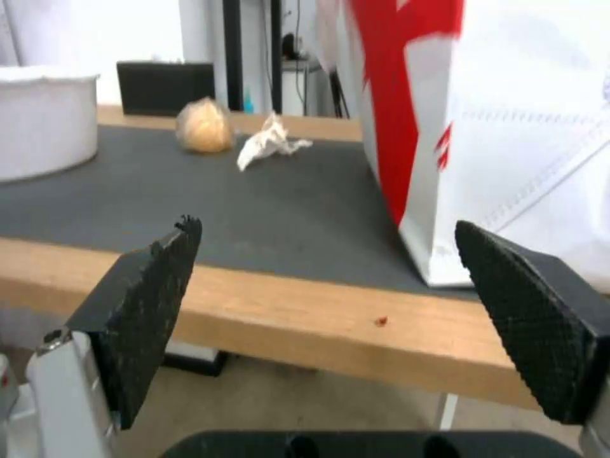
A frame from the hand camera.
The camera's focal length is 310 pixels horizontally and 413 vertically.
Depth of the point at (565, 215) from the viewer, in millimetres? No need to be exact.
=> 205 millimeters
Locate a tissue and estimate the distance from the camera (millimetres).
=> (270, 145), 497 millimeters
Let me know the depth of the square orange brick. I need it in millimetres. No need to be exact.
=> No square orange brick in view
